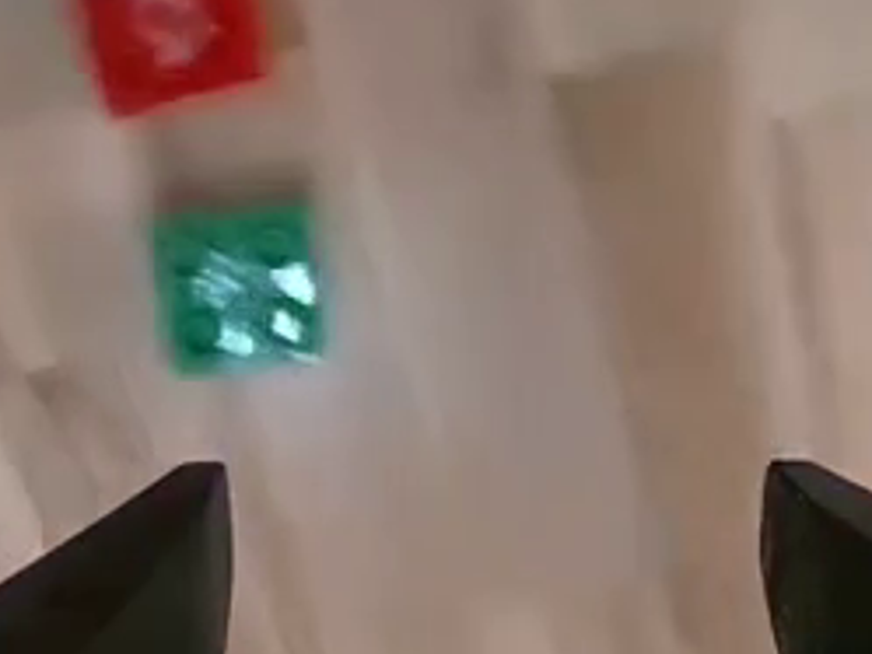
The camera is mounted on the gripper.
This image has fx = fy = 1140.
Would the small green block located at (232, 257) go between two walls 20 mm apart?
No

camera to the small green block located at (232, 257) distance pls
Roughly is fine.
Roughly 222 mm.

